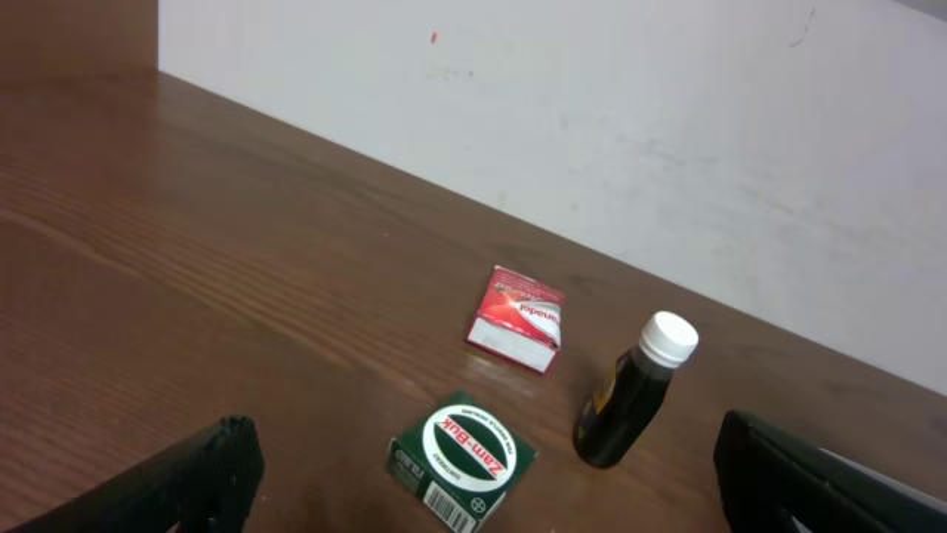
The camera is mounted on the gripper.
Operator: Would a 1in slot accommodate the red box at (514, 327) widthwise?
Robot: No
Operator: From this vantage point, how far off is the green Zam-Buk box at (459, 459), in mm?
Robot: 257mm from the camera.
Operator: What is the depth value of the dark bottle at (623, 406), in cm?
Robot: Estimated at 29.7cm.
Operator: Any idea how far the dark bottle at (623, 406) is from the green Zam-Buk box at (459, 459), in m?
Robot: Around 0.109m, point to point.
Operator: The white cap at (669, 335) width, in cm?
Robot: 2.9cm or so.
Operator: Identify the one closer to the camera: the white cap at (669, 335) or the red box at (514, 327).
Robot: Should be the white cap.
